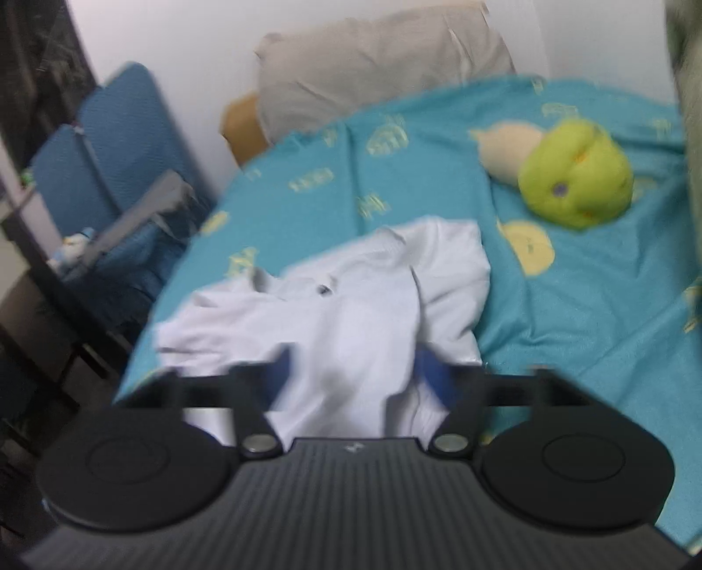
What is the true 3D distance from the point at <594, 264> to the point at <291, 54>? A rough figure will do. My estimate is 924 millimeters.
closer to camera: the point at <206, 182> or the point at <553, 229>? It looks like the point at <553, 229> is nearer.
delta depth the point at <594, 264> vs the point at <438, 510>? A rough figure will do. Roughly 191 millimeters.
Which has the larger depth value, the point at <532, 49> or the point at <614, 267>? That would be the point at <532, 49>.
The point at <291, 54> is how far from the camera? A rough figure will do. 779 millimeters, roughly.
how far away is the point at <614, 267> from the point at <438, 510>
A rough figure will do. Straight line: 284 millimeters.
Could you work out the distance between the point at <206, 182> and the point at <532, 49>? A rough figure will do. Somewhere around 1340 millimeters.
